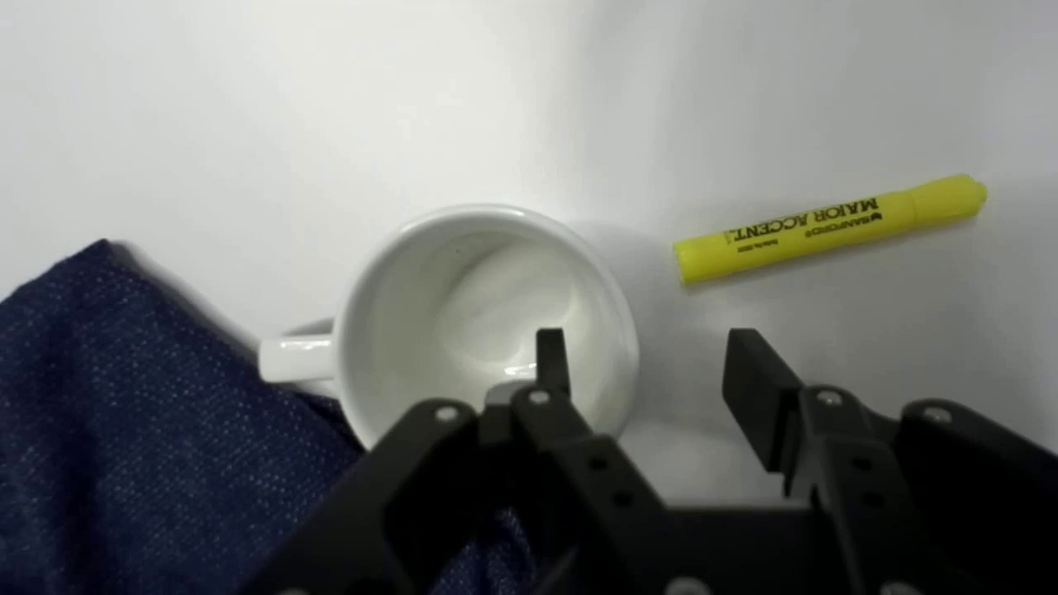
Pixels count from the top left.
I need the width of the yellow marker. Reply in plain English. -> Somewhere near 0.017 metres.
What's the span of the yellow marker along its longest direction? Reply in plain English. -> I'd put the yellow marker at 0.121 metres.
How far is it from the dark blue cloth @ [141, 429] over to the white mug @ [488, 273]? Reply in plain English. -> Around 0.160 metres, point to point.
